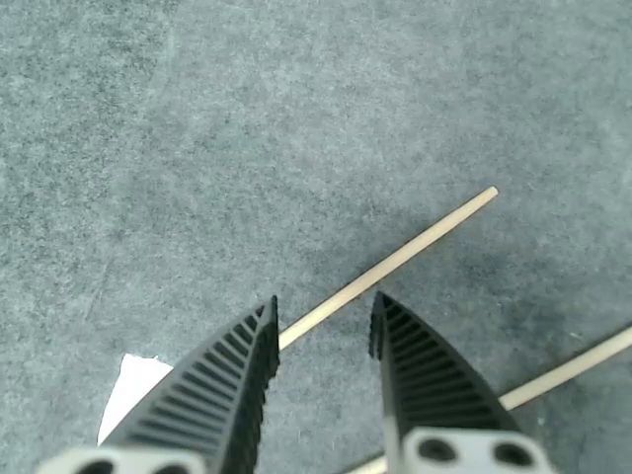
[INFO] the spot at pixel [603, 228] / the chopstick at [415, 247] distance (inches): 3
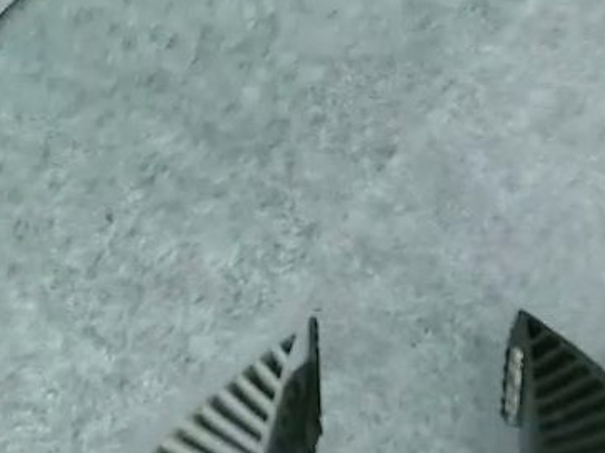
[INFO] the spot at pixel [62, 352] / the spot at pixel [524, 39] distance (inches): 7
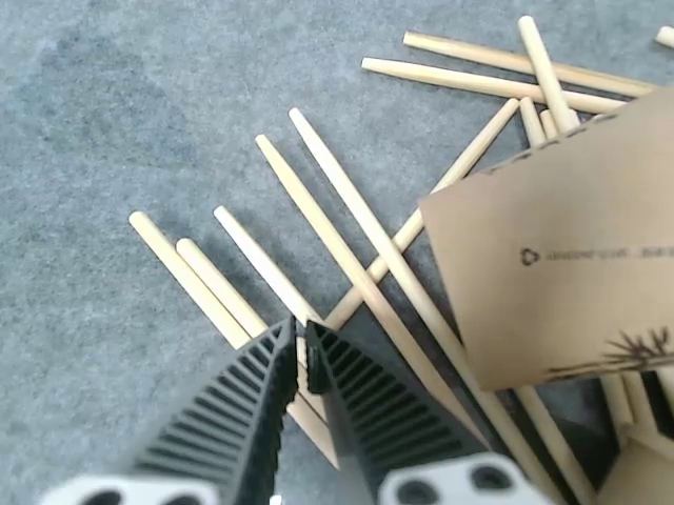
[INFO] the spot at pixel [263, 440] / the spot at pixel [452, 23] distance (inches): 6
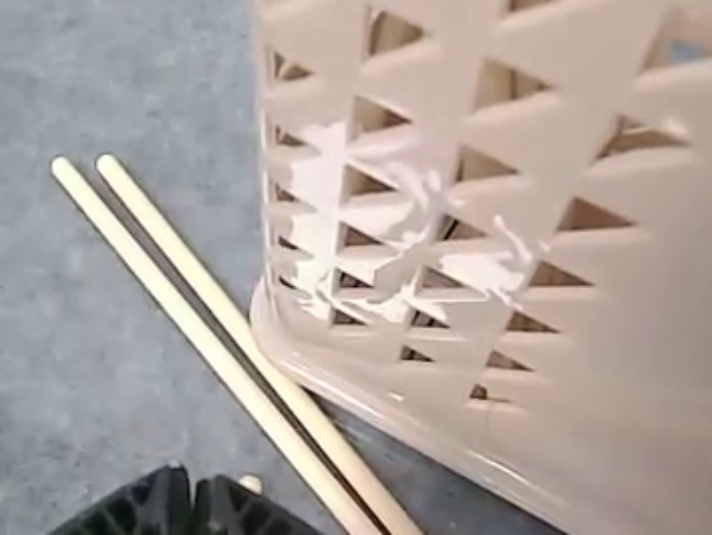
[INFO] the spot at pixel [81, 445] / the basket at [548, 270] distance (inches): 5
